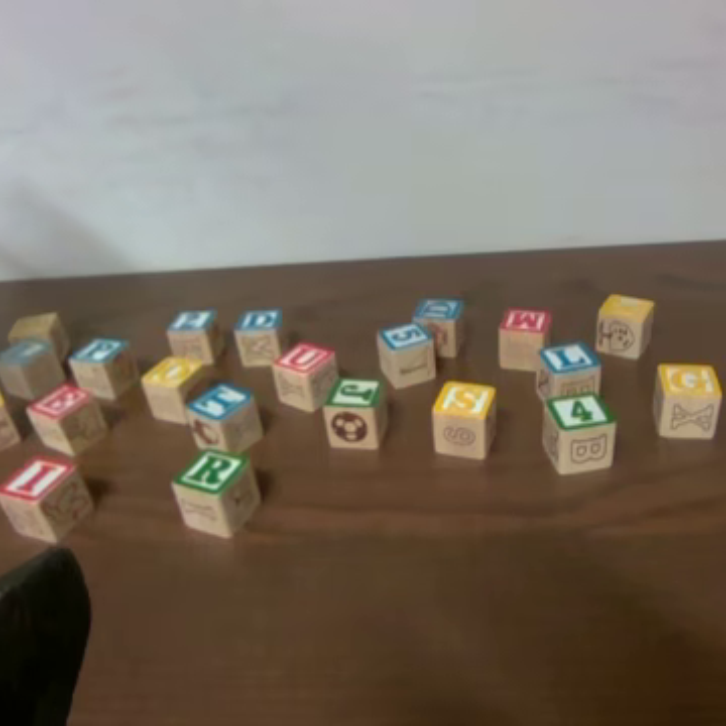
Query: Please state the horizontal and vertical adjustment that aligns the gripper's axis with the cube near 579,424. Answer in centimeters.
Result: Right 9 cm, down 10 cm.
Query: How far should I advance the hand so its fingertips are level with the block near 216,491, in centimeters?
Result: Approximately 19 cm.
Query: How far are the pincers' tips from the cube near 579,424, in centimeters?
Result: Approximately 26 cm.
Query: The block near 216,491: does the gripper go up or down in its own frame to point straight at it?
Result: Down.
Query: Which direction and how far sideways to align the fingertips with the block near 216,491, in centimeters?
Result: Left 9 cm.
